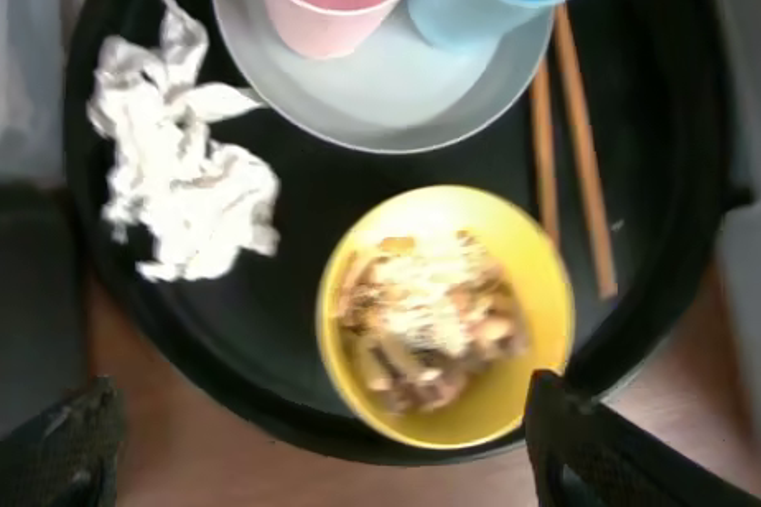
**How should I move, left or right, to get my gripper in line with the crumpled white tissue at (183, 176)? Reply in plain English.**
Hmm, left.

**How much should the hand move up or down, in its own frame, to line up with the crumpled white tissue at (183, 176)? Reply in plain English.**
The gripper should go 2.8 cm down.

